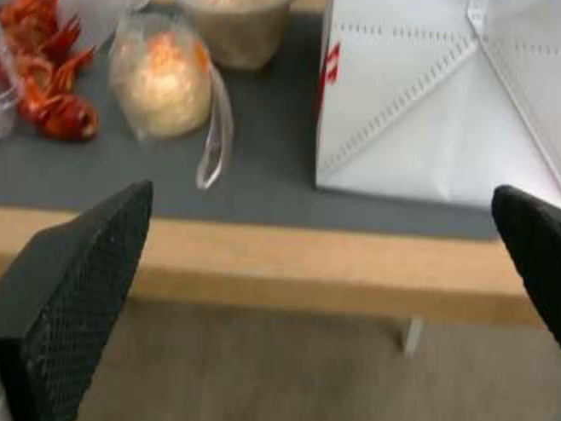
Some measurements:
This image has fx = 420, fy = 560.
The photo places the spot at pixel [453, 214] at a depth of 307 mm.
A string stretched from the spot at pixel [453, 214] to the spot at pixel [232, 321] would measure 1002 mm.
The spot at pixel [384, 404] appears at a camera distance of 1104 mm.
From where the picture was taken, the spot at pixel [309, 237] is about 290 mm away.
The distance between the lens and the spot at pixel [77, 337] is 83 mm.
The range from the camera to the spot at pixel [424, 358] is 1186 mm.
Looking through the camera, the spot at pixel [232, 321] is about 1241 mm away.
